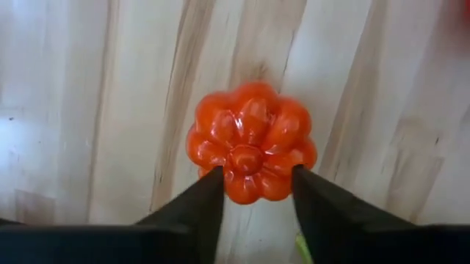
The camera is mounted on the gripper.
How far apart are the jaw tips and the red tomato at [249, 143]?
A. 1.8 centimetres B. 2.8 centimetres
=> B
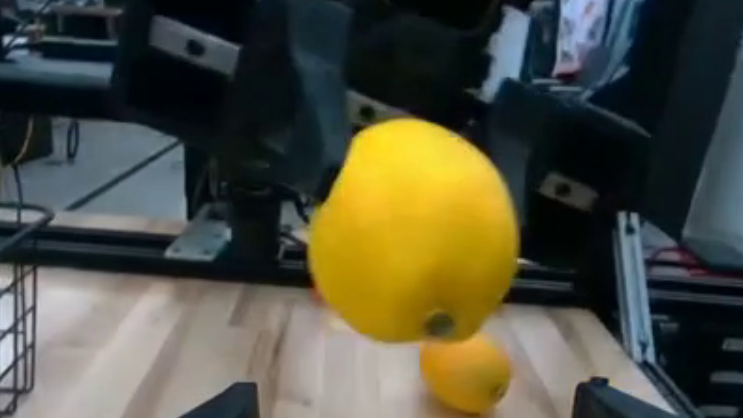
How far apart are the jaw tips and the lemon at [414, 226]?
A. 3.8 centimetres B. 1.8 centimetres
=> A
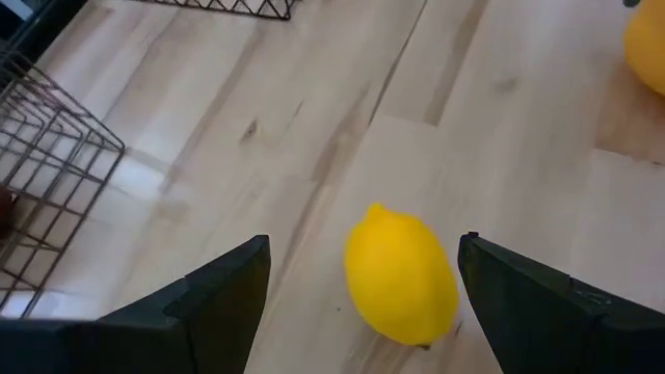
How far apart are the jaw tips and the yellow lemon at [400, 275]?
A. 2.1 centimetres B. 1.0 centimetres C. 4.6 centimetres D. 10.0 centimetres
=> C
